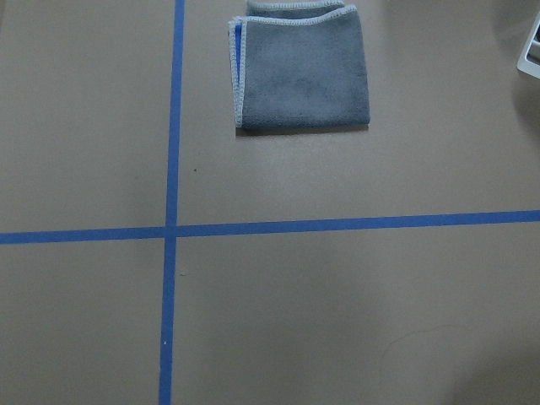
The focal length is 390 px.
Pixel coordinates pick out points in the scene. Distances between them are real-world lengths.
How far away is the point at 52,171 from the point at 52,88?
0.088 m

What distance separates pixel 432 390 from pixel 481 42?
33.0 cm

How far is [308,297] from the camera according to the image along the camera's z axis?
32.9 centimetres

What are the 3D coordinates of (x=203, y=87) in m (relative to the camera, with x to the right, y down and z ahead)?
(-0.066, -0.111, 0.381)

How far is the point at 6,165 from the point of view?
1.190 feet

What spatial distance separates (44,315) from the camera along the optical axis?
12.91 inches

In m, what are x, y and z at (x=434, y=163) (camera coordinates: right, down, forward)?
(0.149, -0.035, 0.358)

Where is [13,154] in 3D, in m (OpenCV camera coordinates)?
(-0.242, -0.044, 0.365)

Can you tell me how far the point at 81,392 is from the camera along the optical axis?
312 millimetres

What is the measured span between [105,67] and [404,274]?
34.5 cm

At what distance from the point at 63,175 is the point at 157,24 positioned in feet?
0.590

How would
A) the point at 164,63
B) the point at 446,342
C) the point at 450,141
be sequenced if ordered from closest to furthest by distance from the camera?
1. the point at 446,342
2. the point at 450,141
3. the point at 164,63

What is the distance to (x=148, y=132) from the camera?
1.211ft

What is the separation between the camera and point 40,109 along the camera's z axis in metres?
0.377

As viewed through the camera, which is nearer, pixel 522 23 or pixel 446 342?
pixel 446 342

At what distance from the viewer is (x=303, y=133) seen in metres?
0.367

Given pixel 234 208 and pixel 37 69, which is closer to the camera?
pixel 234 208

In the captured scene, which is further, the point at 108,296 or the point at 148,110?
the point at 148,110

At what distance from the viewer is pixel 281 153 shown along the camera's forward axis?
362 millimetres

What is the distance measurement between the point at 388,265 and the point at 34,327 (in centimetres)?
30.4

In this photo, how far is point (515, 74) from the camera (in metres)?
0.380

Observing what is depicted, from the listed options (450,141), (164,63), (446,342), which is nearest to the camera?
(446,342)
